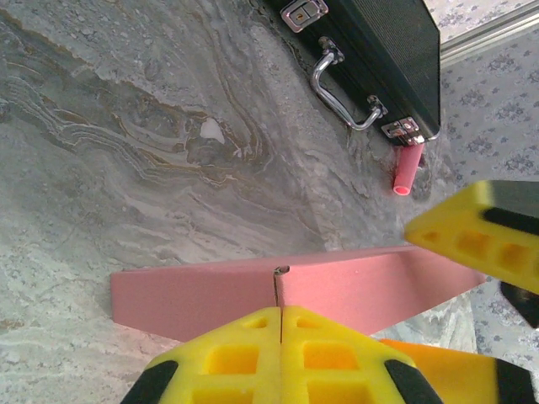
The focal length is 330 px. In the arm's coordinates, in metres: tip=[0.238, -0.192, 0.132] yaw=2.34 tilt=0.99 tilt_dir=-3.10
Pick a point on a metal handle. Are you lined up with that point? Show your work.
Metal handle: at (332, 56)
Spot straight below the gripper: (184, 313)
Offset right in the picture ~ 0.173 m
Offset up in the picture ~ 0.231 m
Picture right, in the arm's axes = (cos(yaw), sin(yaw)) = (cos(2.34), sin(2.34)) = (-0.696, 0.718)
Picture up, in the arm's axes = (-sin(yaw), cos(yaw)) = (-0.718, -0.696)
Move = offset right * picture right + offset up * picture up = 0.173 * (-0.696, 0.718) + 0.231 * (-0.718, -0.696) = (-0.286, -0.037) m
Target = tip + move = (0.238, -0.192) + (-0.286, -0.037) = (-0.048, -0.229) m
Length of the move = sqrt((-0.286)**2 + (-0.037)**2) = 0.288 m
Lined up (within 0.02 m)? 0.288 >= 0.02, so no
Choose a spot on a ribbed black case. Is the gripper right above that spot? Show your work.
Ribbed black case: at (388, 38)
Spot straight below the gripper: (184, 313)
Offset right in the picture ~ 0.228 m
Offset up in the picture ~ 0.265 m
Picture right, in the arm's axes = (cos(yaw), sin(yaw)) = (cos(2.34), sin(2.34)) = (-0.696, 0.718)
Picture up, in the arm's axes = (-sin(yaw), cos(yaw)) = (-0.718, -0.696)
Move = offset right * picture right + offset up * picture up = 0.228 * (-0.696, 0.718) + 0.265 * (-0.718, -0.696) = (-0.349, -0.021) m
Target = tip + move = (0.238, -0.192) + (-0.349, -0.021) = (-0.111, -0.213) m
Length of the move = sqrt((-0.349)**2 + (-0.021)**2) = 0.350 m
Lined up (within 0.02 m)? 0.350 >= 0.02, so no
